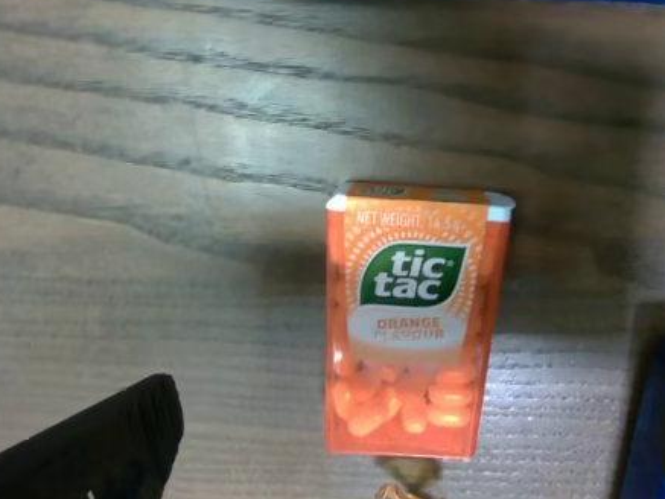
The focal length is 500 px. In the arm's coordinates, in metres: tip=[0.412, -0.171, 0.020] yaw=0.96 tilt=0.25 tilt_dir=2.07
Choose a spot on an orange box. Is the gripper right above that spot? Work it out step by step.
Orange box: at (417, 340)
Spot straight below the gripper: (405, 366)
Gap right in the picture ≈ 0.003 m
Gap up in the picture ≈ 0.007 m
Picture right, in the arm's axes = (cos(yaw), sin(yaw)) = (cos(0.96), sin(0.96)) = (0.574, 0.819)
Picture up, in the arm's axes = (-sin(yaw), cos(yaw)) = (-0.819, 0.574)
Move = gap right * picture right + gap up * picture up = 0.003 * (0.574, 0.819) + 0.007 * (-0.819, 0.574) = (-0.004, 0.006) m
New position = tip + move = (0.412, -0.171) + (-0.004, 0.006) = (0.408, -0.165) m
Distance to move = sqrt((-0.004)^2 + 0.006^2) = 0.007 m
Lined up (within 0.02 m)? 0.007 < 0.02, so yes
